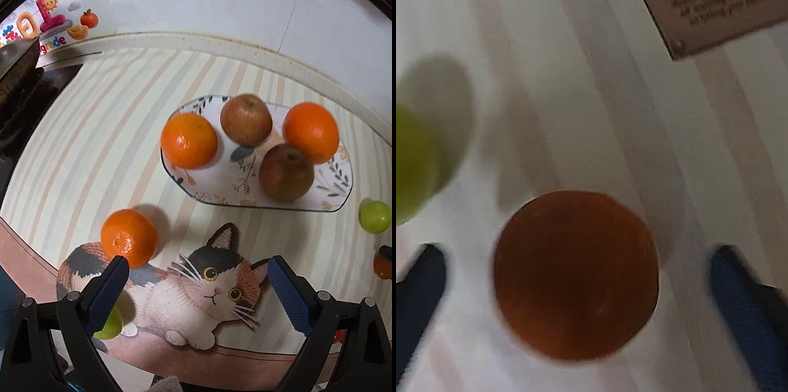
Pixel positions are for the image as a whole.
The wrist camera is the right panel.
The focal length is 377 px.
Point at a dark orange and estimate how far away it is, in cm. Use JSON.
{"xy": [577, 276], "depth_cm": 9.6}
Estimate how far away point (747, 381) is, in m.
0.125
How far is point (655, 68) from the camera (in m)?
0.142
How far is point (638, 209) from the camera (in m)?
0.140
